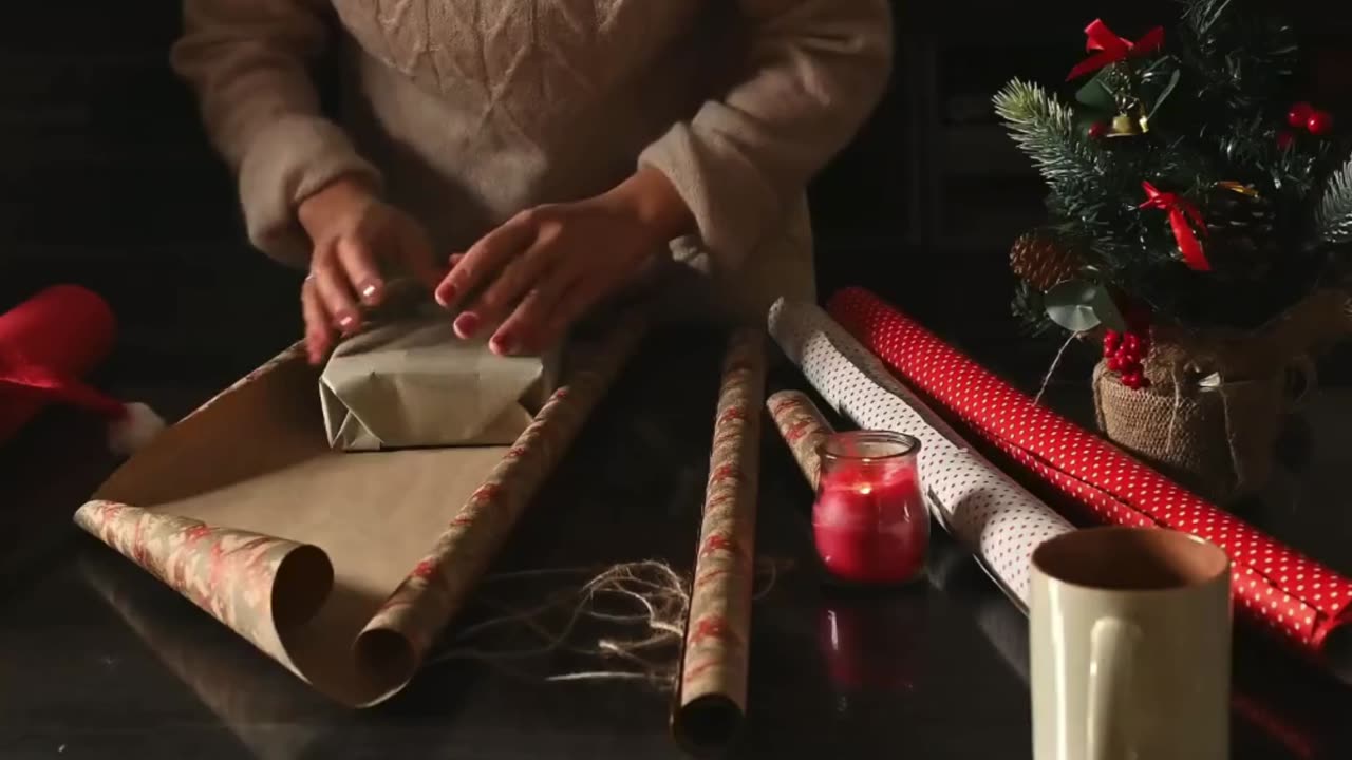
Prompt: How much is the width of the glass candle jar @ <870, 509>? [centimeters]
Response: Approximately 5.8 centimeters.

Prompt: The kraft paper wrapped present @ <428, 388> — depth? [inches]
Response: The camera is 53.2 inches from the kraft paper wrapped present @ <428, 388>.

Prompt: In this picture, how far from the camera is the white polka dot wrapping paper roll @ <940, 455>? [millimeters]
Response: Approximately 1199 millimeters.

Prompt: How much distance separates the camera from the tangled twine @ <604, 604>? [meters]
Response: It's 1.117 meters away.

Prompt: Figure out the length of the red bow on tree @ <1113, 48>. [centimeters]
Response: Looks like 6.0 centimeters.

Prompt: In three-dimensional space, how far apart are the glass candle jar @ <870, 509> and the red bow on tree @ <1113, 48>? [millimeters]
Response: The distance is about 304 millimeters.

